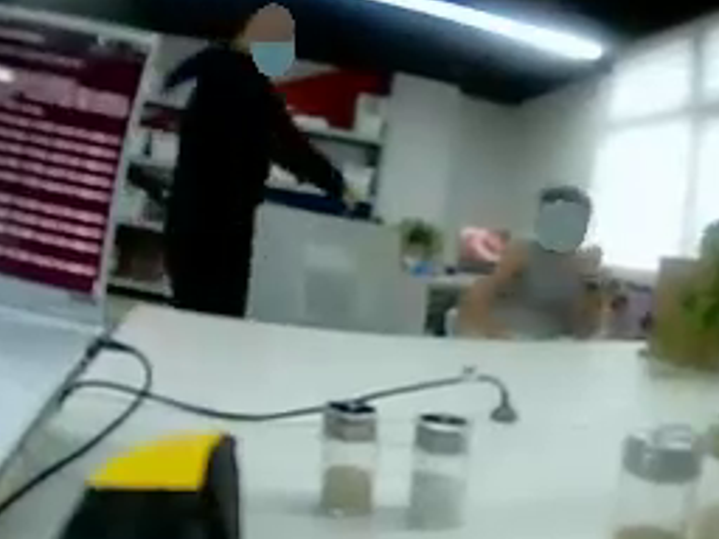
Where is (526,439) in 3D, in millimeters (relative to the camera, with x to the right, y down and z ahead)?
(194, 214, 682)

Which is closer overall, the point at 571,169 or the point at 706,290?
the point at 706,290

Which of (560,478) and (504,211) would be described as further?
(504,211)

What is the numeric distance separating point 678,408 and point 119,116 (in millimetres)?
879

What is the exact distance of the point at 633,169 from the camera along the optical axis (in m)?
3.91

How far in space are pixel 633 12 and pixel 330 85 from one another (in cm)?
294.7

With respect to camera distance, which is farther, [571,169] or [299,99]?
[299,99]

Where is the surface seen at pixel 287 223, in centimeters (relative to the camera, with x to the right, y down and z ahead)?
(-21.2, -13.0, 171.1)

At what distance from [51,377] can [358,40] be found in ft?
18.20

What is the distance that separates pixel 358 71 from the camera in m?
5.58

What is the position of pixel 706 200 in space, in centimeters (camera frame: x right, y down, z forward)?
(212.6, -39.0, 314.6)

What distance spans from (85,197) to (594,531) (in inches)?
19.57

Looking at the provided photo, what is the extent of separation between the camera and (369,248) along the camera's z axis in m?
1.74

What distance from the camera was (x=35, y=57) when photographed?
44.5 centimetres

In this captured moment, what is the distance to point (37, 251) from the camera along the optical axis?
43.0 centimetres

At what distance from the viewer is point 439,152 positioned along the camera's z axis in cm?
566.4

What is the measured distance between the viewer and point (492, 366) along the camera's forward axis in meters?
1.10

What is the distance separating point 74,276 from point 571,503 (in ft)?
1.55

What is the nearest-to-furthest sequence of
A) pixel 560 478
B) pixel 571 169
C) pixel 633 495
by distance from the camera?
pixel 633 495, pixel 560 478, pixel 571 169

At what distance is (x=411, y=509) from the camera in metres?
0.46

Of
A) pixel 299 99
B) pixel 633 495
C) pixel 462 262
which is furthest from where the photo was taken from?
pixel 299 99

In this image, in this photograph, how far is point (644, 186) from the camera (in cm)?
376.3

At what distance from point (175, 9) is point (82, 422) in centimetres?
538.7
